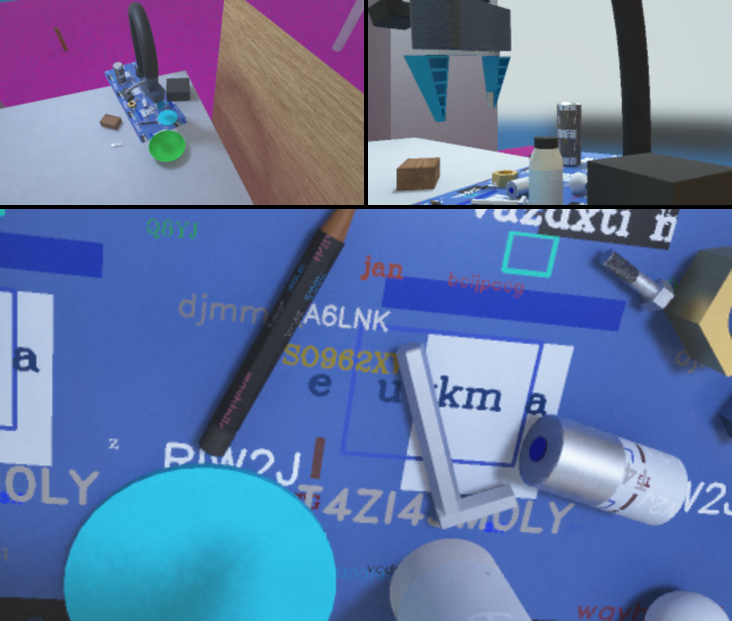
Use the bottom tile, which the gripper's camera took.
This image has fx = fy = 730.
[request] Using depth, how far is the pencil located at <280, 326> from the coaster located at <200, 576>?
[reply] 9.8 centimeters.
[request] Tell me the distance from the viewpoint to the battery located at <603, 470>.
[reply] 24.7 centimeters.
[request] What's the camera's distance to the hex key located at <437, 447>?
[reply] 25.3 centimeters.
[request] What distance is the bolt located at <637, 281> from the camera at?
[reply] 24.4 centimeters.
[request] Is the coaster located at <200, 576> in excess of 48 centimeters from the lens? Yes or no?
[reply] No.
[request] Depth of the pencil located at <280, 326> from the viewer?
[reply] 22.7 centimeters.
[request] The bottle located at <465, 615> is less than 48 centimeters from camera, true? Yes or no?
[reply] Yes.
